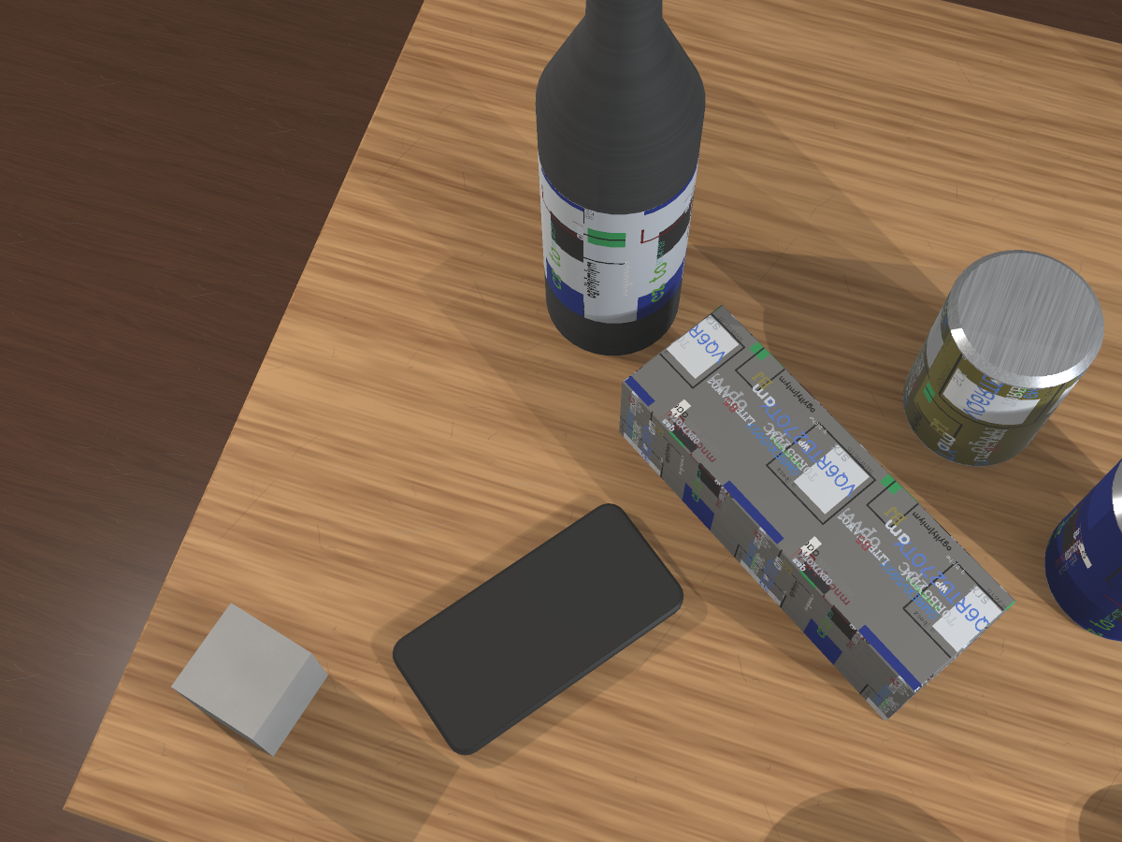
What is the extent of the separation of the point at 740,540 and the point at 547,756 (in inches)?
5.70

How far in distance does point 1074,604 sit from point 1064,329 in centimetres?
14.2

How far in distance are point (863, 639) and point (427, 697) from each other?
0.710ft

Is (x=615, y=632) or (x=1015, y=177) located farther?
(x=1015, y=177)

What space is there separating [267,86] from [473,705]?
1089 millimetres

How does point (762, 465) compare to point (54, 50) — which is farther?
point (54, 50)

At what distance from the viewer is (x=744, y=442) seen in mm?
688

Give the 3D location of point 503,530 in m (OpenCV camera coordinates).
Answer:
(-0.030, 0.058, 0.743)

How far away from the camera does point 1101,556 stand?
2.145ft

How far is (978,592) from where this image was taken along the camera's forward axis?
657mm

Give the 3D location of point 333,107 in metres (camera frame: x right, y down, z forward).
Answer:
(-0.259, -0.357, 1.594)

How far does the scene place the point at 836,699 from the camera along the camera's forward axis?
70.6 cm

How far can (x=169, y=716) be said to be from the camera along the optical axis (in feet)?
2.322

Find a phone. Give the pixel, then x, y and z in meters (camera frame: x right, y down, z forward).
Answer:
[537,628], at (-0.012, 0.105, 0.714)

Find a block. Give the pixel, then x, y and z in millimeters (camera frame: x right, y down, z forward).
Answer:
(251,679), at (-147, 123, 666)

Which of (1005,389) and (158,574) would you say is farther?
(158,574)

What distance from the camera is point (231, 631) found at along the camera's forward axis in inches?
26.59

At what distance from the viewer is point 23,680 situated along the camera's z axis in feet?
4.406

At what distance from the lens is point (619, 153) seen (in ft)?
1.984
